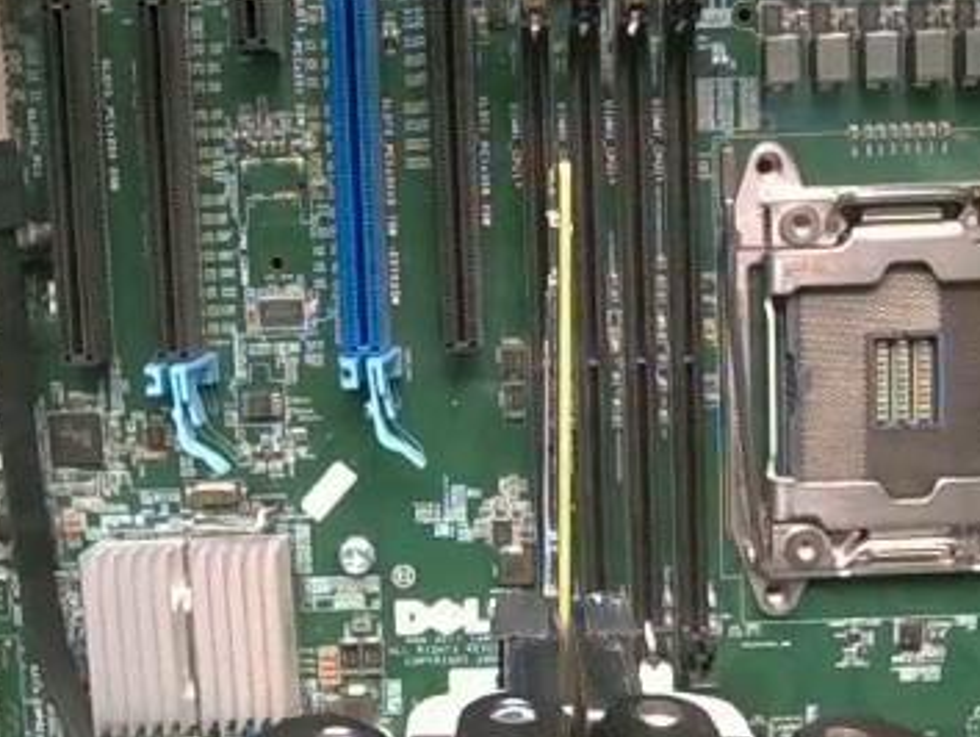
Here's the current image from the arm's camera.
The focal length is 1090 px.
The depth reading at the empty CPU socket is 235 millimetres.
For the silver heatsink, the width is 44 millimetres.
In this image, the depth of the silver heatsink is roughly 238 millimetres.
